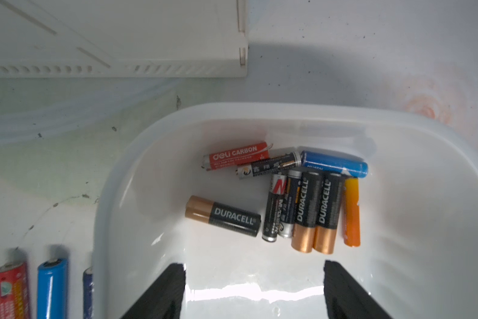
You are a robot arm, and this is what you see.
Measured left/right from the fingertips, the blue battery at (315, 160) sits thirty-nine millimetres to the right.
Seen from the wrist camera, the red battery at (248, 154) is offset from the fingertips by four millimetres to the left.
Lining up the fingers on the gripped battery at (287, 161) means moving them twenty-one millimetres to the right and twenty-one millimetres up.
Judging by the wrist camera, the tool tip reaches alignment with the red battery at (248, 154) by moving up.
